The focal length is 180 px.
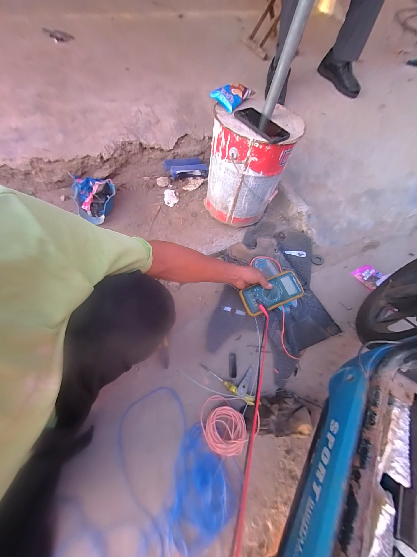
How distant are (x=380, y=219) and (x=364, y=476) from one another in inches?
40.05

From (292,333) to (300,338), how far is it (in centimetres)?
2.6

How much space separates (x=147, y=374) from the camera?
55.7 centimetres

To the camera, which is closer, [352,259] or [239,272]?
[239,272]

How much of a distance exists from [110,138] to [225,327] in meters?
0.980

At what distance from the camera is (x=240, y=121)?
53.2 cm

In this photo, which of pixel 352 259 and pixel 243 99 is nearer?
pixel 243 99

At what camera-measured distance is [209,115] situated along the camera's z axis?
0.944 metres

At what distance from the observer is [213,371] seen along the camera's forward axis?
0.554m

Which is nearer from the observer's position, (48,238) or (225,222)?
(48,238)

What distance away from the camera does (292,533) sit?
0.893 feet

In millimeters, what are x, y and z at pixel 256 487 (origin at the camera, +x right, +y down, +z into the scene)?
(120, 519, 452)

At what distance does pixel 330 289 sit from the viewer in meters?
0.711

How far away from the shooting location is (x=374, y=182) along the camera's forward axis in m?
0.891

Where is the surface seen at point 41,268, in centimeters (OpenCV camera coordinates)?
(-17.1, -1.1, 18.6)

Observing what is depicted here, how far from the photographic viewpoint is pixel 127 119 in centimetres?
85.6

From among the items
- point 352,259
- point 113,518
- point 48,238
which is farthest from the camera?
point 352,259

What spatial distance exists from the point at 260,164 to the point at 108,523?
1.017m

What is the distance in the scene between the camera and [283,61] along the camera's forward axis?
45.2 cm

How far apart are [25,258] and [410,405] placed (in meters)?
0.547

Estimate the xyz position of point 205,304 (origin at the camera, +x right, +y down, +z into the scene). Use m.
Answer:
(-0.010, 0.094, 0.672)

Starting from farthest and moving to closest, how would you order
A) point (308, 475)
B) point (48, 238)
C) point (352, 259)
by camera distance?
point (352, 259) → point (308, 475) → point (48, 238)

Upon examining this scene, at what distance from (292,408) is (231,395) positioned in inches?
7.07
